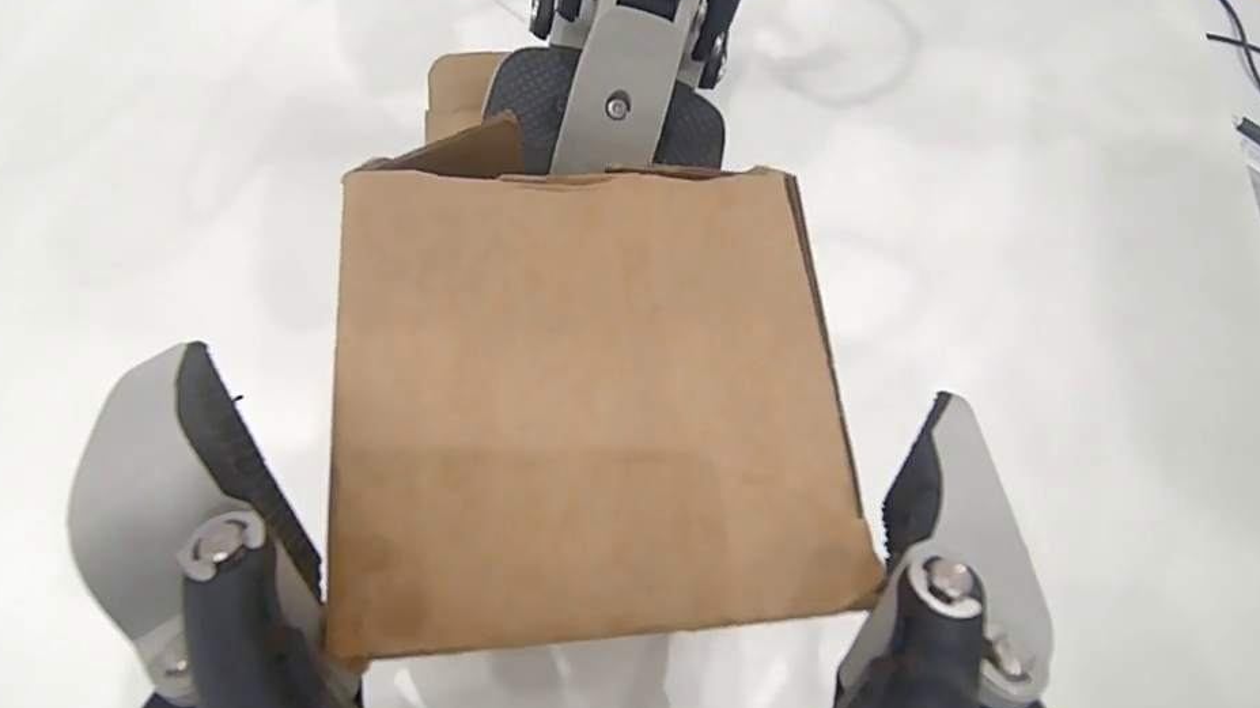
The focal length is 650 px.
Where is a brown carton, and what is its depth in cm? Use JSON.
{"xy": [587, 424], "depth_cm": 10.1}
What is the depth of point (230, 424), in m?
0.094
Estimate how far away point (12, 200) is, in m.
0.193
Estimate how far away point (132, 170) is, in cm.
20.0
